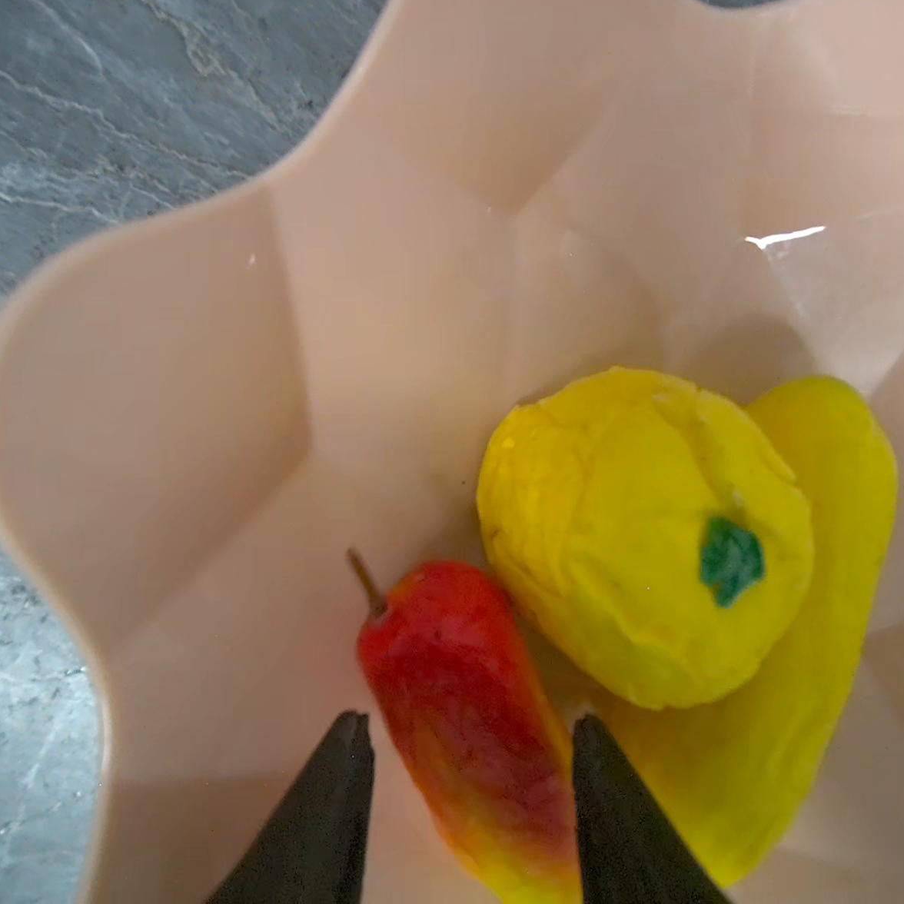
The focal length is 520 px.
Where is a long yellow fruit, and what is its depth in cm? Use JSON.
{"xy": [726, 761], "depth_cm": 11.1}
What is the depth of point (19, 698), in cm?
11.8
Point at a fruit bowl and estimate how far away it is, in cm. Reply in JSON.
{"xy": [593, 175], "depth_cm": 11.5}
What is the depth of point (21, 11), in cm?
10.9
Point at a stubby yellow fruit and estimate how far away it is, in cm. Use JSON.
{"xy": [644, 514], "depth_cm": 9.7}
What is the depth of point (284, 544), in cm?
10.3
